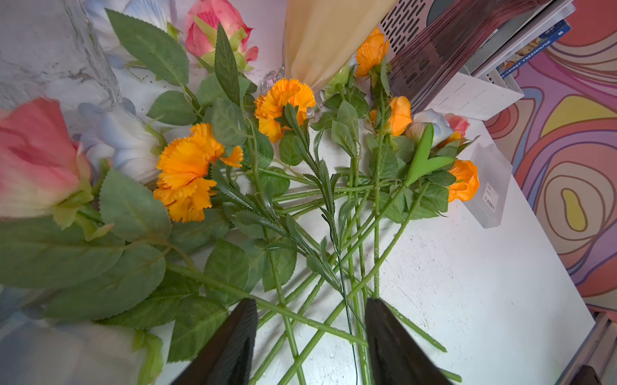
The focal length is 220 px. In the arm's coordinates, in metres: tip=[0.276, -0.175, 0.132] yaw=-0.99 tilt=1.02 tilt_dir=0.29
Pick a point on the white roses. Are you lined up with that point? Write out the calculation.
White roses: at (124, 139)
Going straight down, the gripper lands at: (253, 311)
Error right in the picture ≈ -0.114 m
Error up in the picture ≈ 0.101 m
Picture right, in the arm's axes = (cos(yaw), sin(yaw)) = (cos(-0.99), sin(-0.99)) = (0.549, -0.836)
Picture up, in the arm's axes = (-sin(yaw), cos(yaw)) = (0.836, 0.549)
Move = error right × picture right + error up × picture up = -0.114 × (0.549, -0.836) + 0.101 × (0.836, 0.549) = (0.022, 0.151) m
Target = tip + move = (0.276, -0.175) + (0.022, 0.151) = (0.298, -0.024) m
Length of the move = √(0.022² + 0.151²) = 0.153 m
Lined up (within 0.02 m)? 0.153 ≥ 0.02, so no
